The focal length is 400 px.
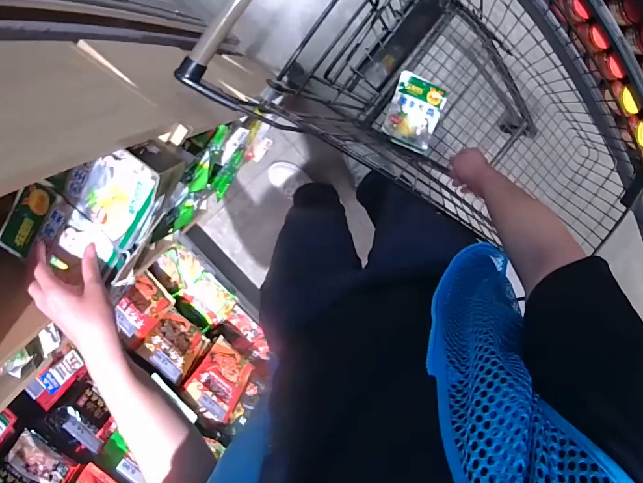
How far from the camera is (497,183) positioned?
556 mm

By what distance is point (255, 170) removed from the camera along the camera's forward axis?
1.386 m

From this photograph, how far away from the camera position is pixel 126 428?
37.4 centimetres

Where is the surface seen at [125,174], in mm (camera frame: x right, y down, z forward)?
(-209, -70, 387)

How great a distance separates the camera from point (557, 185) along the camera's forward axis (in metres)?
0.844

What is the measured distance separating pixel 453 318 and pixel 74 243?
426 millimetres

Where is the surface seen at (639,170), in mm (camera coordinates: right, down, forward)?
(656, -119, 607)

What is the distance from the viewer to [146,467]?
0.374 meters

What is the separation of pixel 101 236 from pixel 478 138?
80.6 cm

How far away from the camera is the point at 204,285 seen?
1.405 meters

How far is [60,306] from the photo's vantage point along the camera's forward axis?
0.357m

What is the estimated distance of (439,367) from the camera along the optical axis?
0.281 m

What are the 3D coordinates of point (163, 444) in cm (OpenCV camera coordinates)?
(-16.4, 23.0, 37.5)

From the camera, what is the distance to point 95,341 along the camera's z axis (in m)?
0.363
